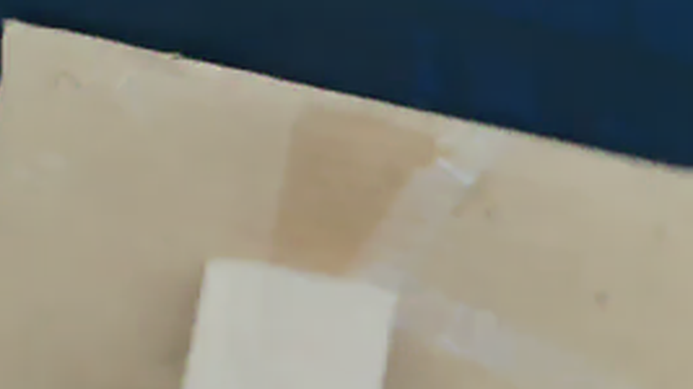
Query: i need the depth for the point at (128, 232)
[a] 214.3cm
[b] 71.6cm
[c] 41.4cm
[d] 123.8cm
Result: c
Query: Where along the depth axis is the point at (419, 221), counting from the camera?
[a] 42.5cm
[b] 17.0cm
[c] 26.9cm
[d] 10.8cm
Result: a
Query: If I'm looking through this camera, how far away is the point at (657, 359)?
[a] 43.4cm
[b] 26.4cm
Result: a
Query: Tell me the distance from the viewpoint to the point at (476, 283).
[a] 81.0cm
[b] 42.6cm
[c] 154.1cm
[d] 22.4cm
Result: b
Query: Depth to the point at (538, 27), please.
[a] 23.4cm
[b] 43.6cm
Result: b
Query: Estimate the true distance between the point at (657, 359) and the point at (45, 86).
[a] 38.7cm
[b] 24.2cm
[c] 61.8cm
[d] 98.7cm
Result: b
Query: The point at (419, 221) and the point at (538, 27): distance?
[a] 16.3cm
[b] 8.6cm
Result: b
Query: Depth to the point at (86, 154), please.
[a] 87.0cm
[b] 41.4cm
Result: b
